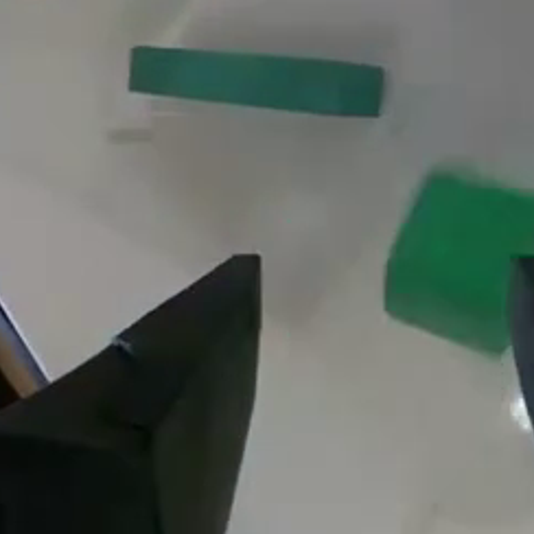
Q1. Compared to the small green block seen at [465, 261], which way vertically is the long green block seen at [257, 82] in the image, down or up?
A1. up

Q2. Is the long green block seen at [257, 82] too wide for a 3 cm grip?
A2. no

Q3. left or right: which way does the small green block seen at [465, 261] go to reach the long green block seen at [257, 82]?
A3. left

